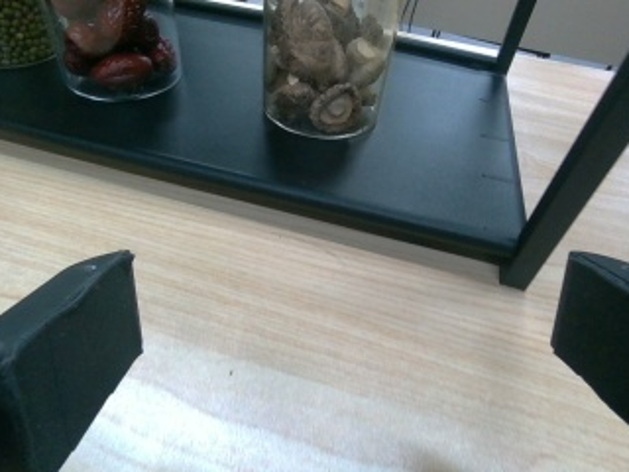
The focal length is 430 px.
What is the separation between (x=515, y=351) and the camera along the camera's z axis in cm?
14.8

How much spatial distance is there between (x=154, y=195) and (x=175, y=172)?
0.049 ft

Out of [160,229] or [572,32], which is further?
[572,32]

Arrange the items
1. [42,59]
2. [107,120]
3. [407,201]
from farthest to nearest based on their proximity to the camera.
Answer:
[42,59] → [107,120] → [407,201]

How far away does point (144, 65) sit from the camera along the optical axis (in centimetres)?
22.3

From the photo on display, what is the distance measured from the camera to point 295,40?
0.631ft

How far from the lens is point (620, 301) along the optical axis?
76mm

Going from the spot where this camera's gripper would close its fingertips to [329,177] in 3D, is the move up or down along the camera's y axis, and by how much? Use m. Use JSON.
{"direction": "up", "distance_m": 0.033}

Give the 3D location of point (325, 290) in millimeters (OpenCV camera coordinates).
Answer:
(4, 20, 159)

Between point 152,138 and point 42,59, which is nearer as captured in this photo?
point 152,138

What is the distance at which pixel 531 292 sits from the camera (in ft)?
0.553

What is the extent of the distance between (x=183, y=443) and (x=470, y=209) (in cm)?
14.3

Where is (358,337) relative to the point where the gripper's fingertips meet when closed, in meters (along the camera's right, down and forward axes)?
(0.007, 0.028, 0.033)

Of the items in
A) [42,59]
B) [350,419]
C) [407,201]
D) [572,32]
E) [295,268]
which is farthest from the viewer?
[572,32]

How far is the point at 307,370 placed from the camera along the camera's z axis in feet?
0.442

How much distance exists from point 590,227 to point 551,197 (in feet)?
0.263

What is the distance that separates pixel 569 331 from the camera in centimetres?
8.9

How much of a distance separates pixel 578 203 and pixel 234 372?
12.2 cm

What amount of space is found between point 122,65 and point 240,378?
174 millimetres

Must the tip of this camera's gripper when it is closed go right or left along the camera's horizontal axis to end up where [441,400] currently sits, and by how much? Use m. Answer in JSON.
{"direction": "right", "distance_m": 0.032}

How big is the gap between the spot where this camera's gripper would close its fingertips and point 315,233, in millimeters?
68

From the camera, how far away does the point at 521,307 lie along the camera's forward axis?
16.2 cm

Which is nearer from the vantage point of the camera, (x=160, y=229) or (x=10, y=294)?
(x=10, y=294)

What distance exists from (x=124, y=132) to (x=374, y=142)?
0.123 metres

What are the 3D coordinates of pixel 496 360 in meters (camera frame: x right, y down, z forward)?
(0.061, 0.042, 0.144)

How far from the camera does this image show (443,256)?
0.584ft

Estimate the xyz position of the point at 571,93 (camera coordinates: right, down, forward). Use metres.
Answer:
(0.187, -0.104, 0.311)
